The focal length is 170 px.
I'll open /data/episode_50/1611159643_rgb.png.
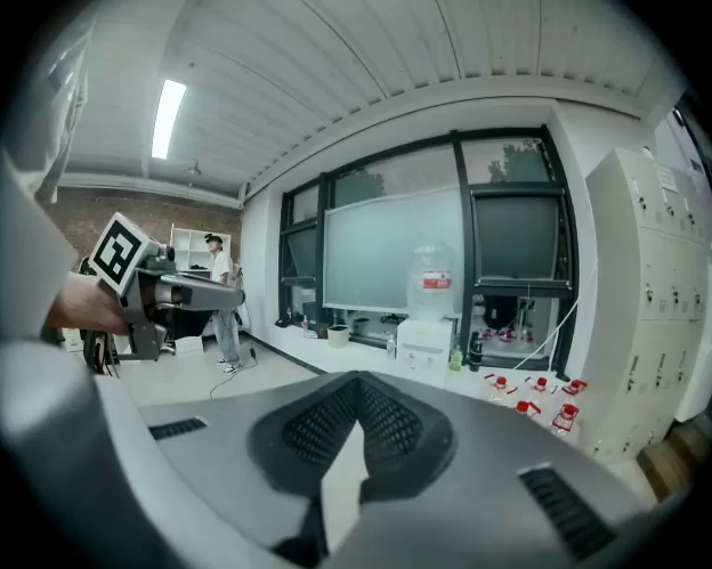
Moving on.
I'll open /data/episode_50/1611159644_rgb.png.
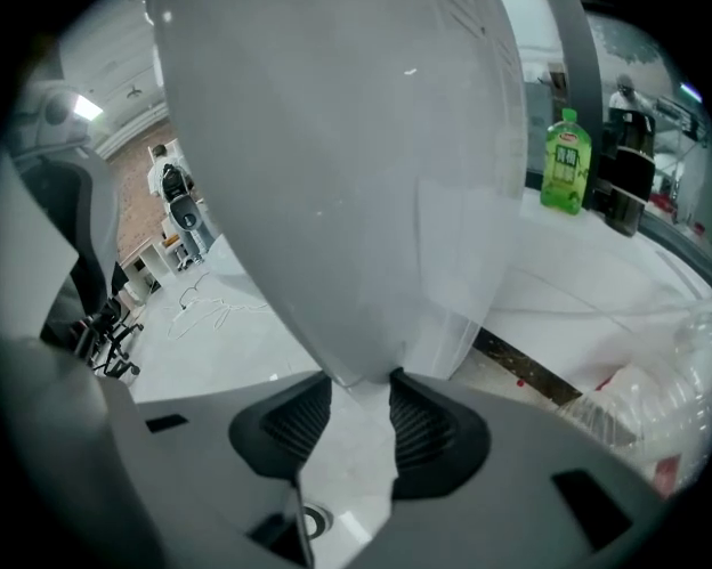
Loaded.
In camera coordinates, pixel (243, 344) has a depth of 0.6 m.
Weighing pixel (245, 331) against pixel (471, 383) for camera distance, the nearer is pixel (471, 383).
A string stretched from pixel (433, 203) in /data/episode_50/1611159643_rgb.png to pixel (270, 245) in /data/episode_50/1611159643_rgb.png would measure 2.3 m.
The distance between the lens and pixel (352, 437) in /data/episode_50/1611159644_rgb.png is 0.3 m.
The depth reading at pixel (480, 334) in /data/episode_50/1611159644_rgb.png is 0.4 m.
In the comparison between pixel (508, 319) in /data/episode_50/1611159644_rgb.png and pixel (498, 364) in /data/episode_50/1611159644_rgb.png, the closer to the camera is pixel (508, 319) in /data/episode_50/1611159644_rgb.png.
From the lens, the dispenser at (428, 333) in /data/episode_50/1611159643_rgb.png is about 0.9 m away.
